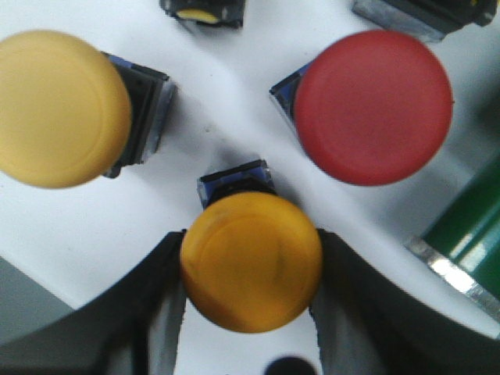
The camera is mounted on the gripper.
Nudging the yellow button at (65, 101) so it sits further from the image's vertical centre line means moving it which way, left or right?
left
If a visual-servo error is the red button at (373, 101)'s pixel position minus the yellow button at (65, 101)'s, does the x part of that error point left or right?
right
To grab the red button at (373, 101), should the gripper move toward the left or right side of the image?
right
